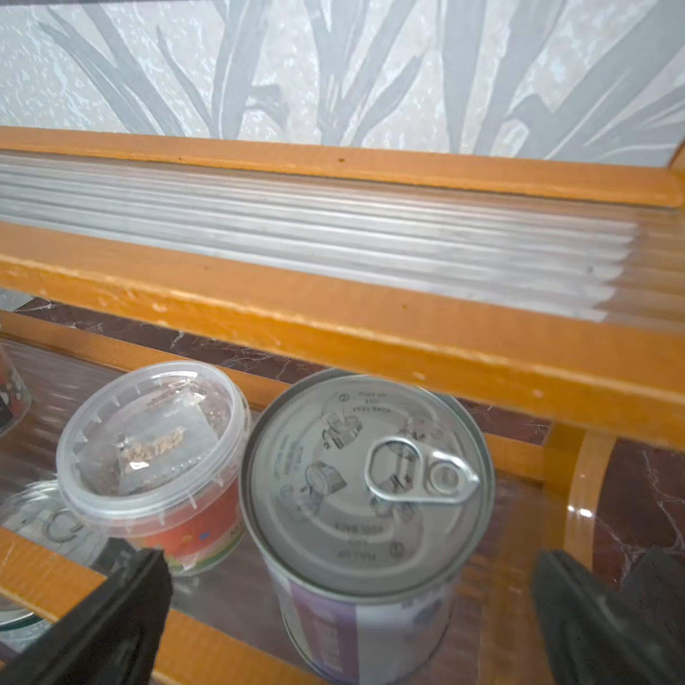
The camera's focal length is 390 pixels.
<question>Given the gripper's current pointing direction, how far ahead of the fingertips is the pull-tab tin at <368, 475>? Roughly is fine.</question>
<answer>About 2 centimeters</answer>
